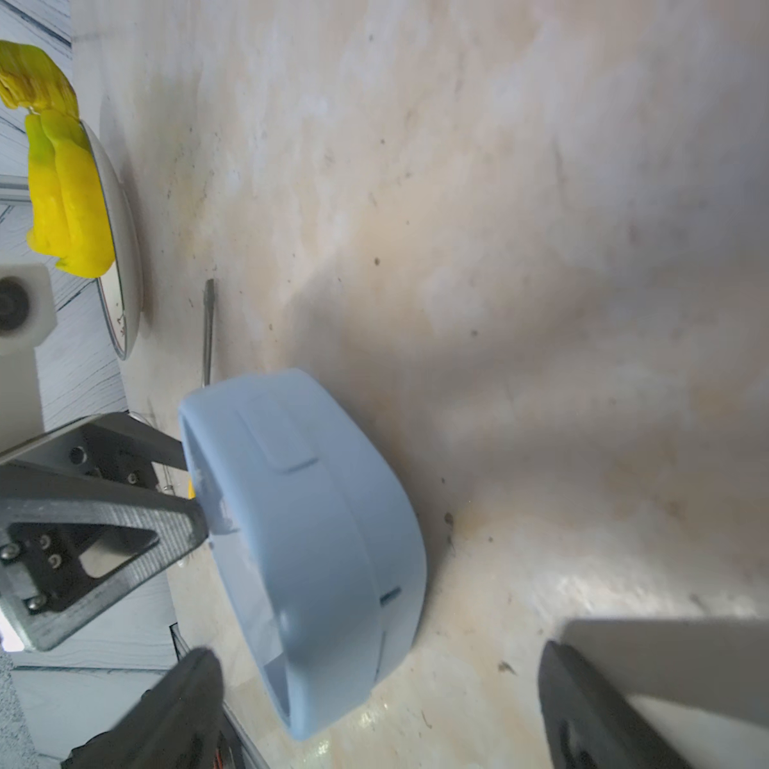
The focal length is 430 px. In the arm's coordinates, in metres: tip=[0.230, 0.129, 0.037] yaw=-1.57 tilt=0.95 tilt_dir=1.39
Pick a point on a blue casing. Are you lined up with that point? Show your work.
Blue casing: at (322, 533)
Spot straight below the gripper: (475, 596)
Gap right in the image: about -0.018 m
Gap up in the image: about 0.021 m
Image right, in the arm's axes = (cos(yaw), sin(yaw)) = (cos(-1.57), sin(-1.57)) = (0.001, -1.000)
Image up, in the arm's axes = (-sin(yaw), cos(yaw)) = (1.000, 0.001)
Move = gap right * image right + gap up * image up = -0.018 * (0.001, -1.000) + 0.021 * (1.000, 0.001) = (0.021, 0.018) m
Target = tip + move = (0.230, 0.129) + (0.021, 0.018) = (0.251, 0.147) m
Length of the move = sqrt(0.021^2 + 0.018^2) = 0.028 m
Lined up (within 0.02 m)? 0.028 >= 0.02, so no
